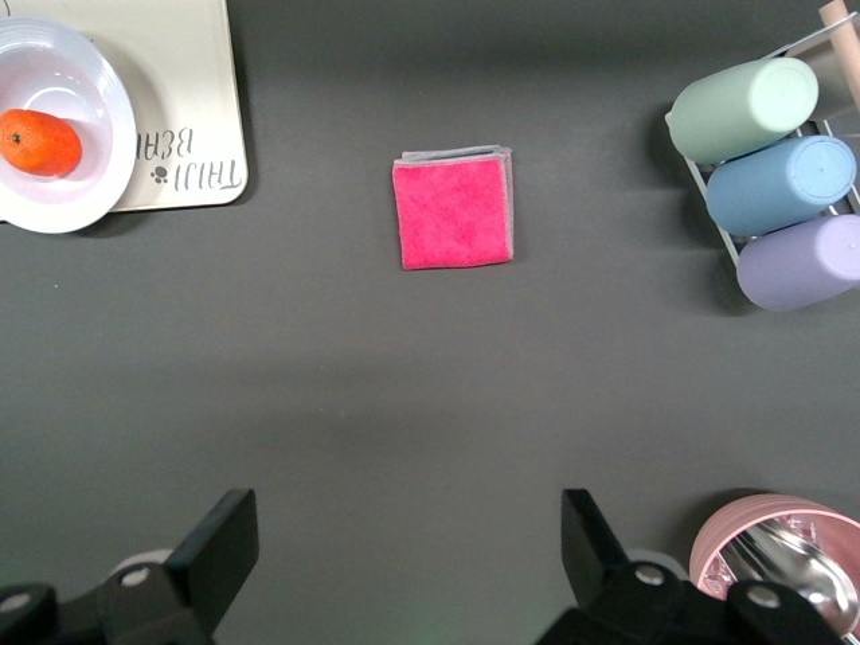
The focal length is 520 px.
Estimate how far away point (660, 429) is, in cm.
59.2
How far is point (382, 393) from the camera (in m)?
0.61
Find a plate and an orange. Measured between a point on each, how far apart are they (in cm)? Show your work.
Plate: pixel (55, 73), depth ~ 57.2 cm
Orange: pixel (40, 144), depth ~ 53.9 cm
Offset across the image ~ 9.1 cm
Depth offset = 57.2 - 53.9 = 3.3 cm
Total distance = sqrt(offset across the image**2 + depth offset**2) = sqrt(9.1**2 + 3.3**2) = 9.7 cm
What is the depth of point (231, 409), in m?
0.64
